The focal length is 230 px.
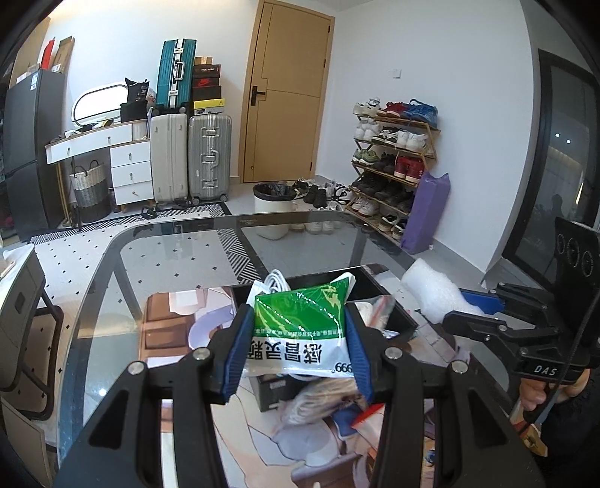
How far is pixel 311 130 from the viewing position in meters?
2.404

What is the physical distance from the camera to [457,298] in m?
0.150

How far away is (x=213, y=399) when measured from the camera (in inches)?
2.48

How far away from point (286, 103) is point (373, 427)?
8.531 feet

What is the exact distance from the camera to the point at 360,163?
67.96 inches

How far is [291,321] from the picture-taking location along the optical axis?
0.116 meters

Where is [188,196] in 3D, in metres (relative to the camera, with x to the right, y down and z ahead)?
(-0.917, -0.439, 1.733)

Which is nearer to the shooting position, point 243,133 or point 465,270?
point 465,270

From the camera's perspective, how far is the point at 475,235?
122.5 cm

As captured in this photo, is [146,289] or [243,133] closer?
[146,289]

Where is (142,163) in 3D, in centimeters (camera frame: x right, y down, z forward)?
(-119.4, -65.6, 137.2)

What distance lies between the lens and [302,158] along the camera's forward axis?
100.81 inches

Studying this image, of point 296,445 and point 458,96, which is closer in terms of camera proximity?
point 296,445

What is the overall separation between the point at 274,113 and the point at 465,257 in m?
2.210

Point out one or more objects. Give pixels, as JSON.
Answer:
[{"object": "glass-topped table", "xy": [113, 285]}]

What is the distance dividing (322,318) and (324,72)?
2832 millimetres

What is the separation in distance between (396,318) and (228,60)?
2.426 metres

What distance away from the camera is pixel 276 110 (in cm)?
210.0
